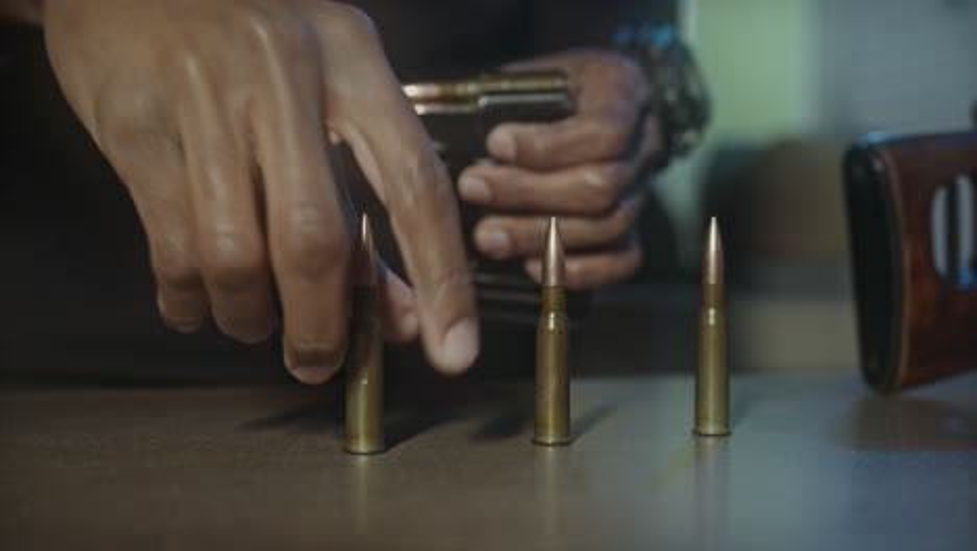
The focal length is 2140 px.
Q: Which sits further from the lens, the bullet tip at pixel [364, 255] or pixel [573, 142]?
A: pixel [573, 142]
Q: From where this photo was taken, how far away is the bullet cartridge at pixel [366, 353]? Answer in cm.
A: 51.2 cm
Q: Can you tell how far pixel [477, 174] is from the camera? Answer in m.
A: 0.638 m
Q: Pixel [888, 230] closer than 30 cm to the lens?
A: nope
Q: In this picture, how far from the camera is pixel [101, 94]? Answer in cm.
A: 49.2 cm
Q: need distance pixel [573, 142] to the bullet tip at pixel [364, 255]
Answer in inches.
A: 6.9 in
